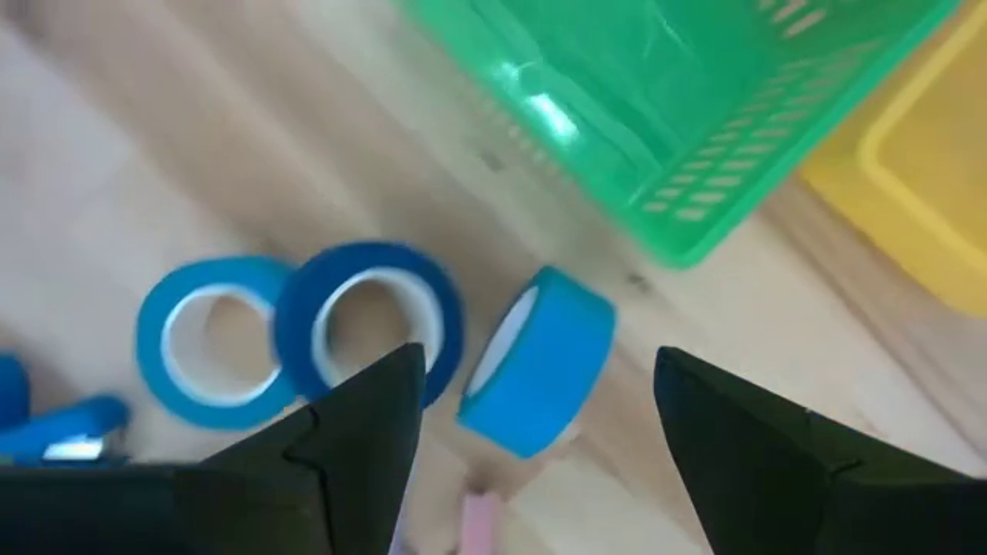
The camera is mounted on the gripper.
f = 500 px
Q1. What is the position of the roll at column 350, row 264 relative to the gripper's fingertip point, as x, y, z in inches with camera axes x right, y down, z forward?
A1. (-2.2, -0.9, 2.0)

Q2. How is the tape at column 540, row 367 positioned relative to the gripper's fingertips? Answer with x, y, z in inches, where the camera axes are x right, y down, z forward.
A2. (0.1, 0.2, 1.3)

